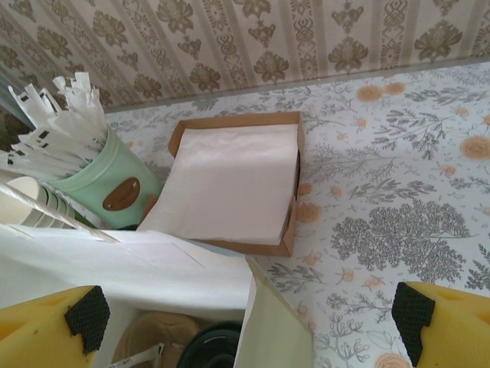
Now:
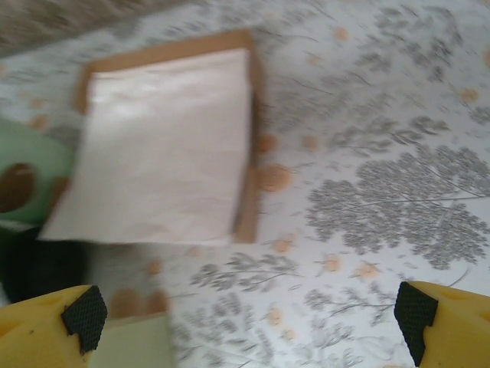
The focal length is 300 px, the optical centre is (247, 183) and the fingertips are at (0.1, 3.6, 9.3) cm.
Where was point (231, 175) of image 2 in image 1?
[281, 202]
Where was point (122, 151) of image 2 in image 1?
[201, 180]
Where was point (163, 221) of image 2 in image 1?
[229, 227]
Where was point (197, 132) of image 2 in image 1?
[257, 172]
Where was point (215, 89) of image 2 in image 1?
[272, 147]
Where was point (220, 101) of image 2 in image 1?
[275, 154]
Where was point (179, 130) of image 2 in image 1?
[244, 170]
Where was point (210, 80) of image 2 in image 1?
[268, 141]
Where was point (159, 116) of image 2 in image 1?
[229, 159]
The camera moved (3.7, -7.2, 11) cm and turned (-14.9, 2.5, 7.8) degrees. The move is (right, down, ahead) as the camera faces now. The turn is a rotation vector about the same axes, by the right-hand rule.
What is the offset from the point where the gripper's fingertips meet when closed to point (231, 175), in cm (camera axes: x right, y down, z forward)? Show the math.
In image 1: (281, 202)
Lens distortion: small
Corrected for the turn = (281, 202) rotated by (14.9, -2.5, -7.8) degrees = (265, 119)
Shift in y = 119 - 175 = -56 px
Pixels from centre = 119 - 183 = -64 px
Depth = (focal length × move down - pixels from centre × move ahead) / shift = (300 × (-7.2) - (-64) × 11) / (-56) = (-2160 - (-704)) / (-56) = -1456 / (-56) = 26.0 cm
Right of the camera = (x - centre x) × depth / focal length = (231 - 247) × 26.0 / 300 = -1.4 cm
Down from the camera = (y - centre y) × depth / focal length = (175 - 183) × 26.0 / 300 = -0.7 cm
From the fingertips = (right, down, depth) - fingertips = (-1.4, -0.7, 26.0) - (0.1, 3.6, 9.3) = (-1.5, -4.3, 16.7) cm
Would the fingertips close on that exact spot? no
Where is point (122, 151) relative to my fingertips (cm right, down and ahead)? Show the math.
In image 1: (201, 180)
Lens distortion: small
Corrected for the turn = (201, 180) rotated by (14.9, -2.5, -7.8) degrees = (180, 107)
Shift in x = 180 - 122 = 58 px
Pixels from centre = 180 - 247 = -67 px
Depth = (focal length × move right - pixels from centre × move ahead) / shift = (300 × 3.7 - (-67) × 11) / 58 = (1110 - (-737)) / 58 = 1847 / 58 = 31.8 cm
Right of the camera = (x - centre x) × depth / focal length = (122 - 247) × 31.8 / 300 = -13.2 cm
Down from the camera = (y - centre y) × depth / focal length = (151 - 183) × 31.8 / 300 = -3.4 cm
From the fingertips = (right, down, depth) - fingertips = (-13.2, -3.4, 31.8) - (0.1, 3.6, 9.3) = (-13.3, -7.0, 22.5) cm
Would the fingertips close on that exact spot? no
